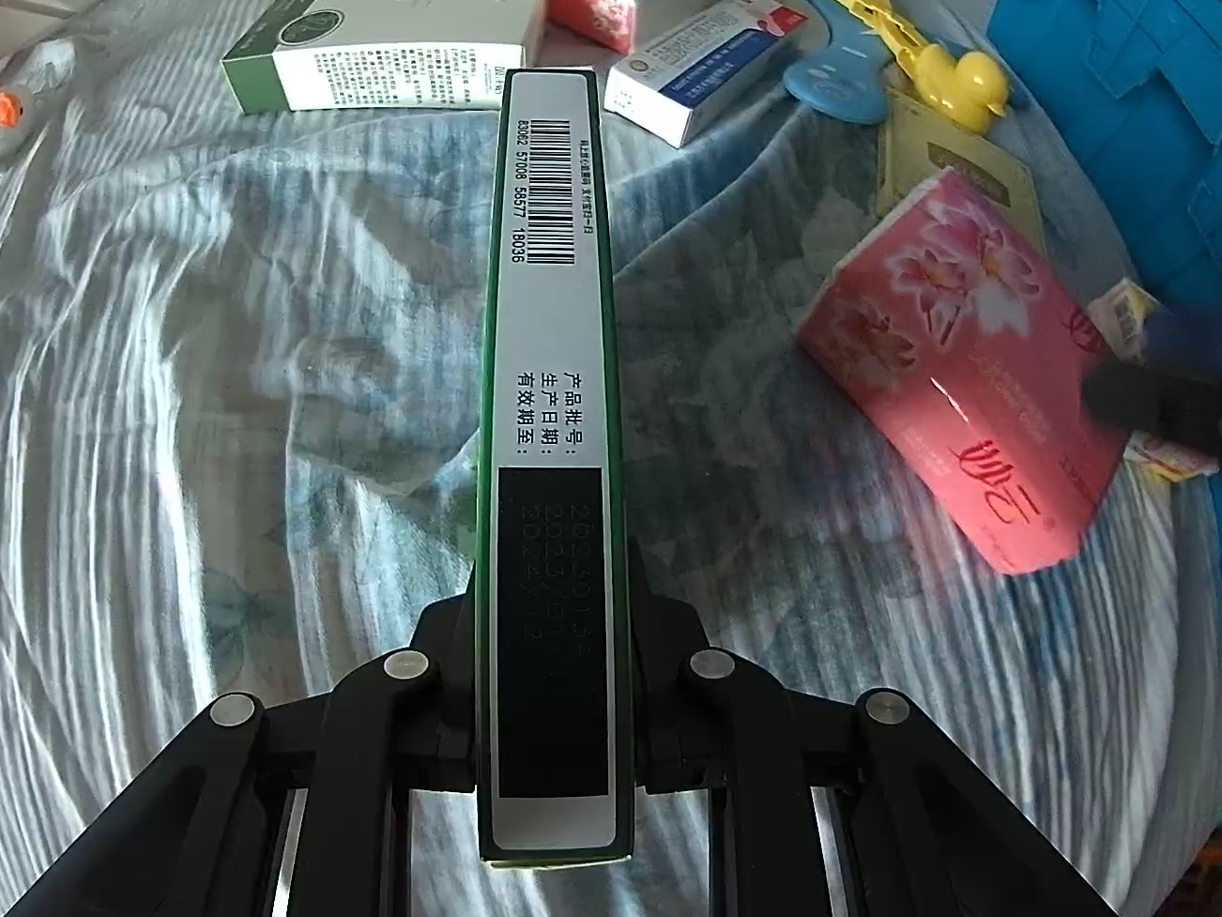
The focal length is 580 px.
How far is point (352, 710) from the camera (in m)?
0.07
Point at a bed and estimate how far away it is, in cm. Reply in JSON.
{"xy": [100, 419], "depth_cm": 16.3}
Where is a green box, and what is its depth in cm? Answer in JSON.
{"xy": [550, 419], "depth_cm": 8.0}
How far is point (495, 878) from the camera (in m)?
0.12
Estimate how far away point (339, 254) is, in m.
0.19
